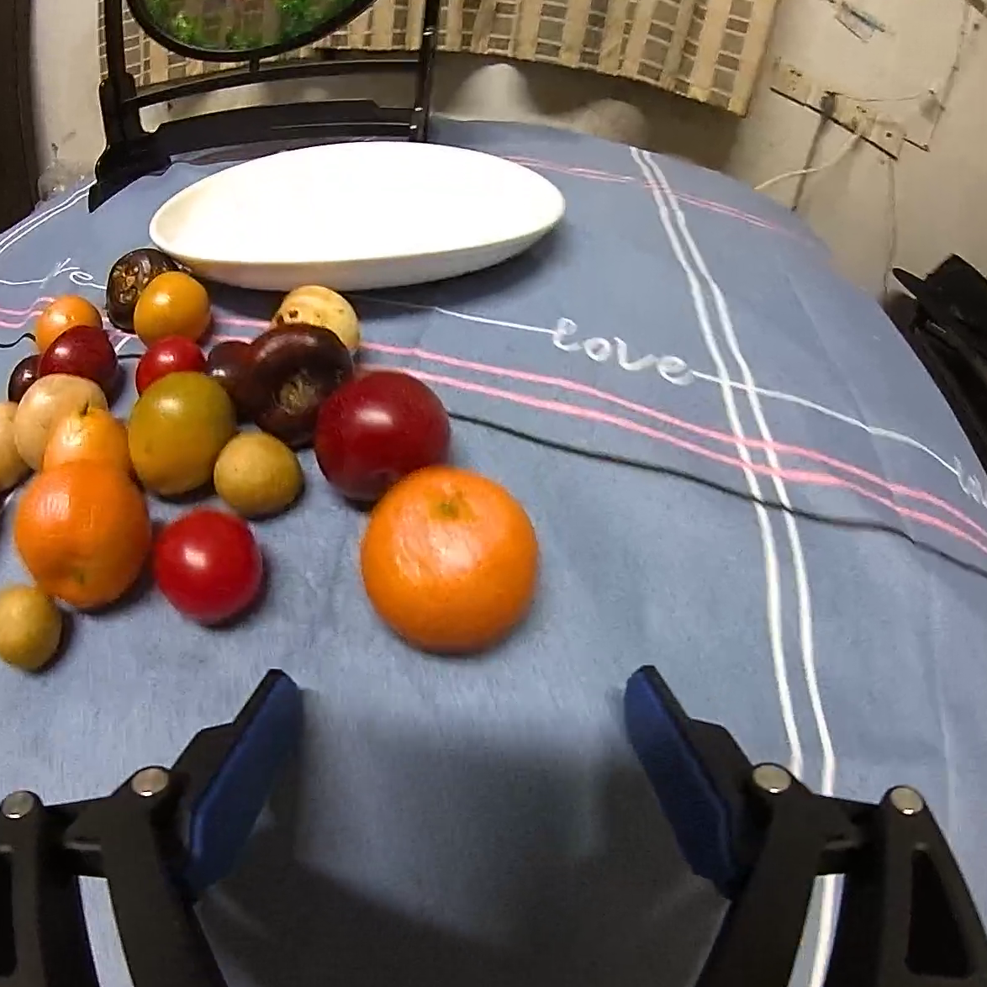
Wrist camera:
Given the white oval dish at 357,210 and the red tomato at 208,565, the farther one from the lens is the white oval dish.
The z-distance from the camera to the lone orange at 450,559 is 0.12 m.
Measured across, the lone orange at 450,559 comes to 0.04 m.
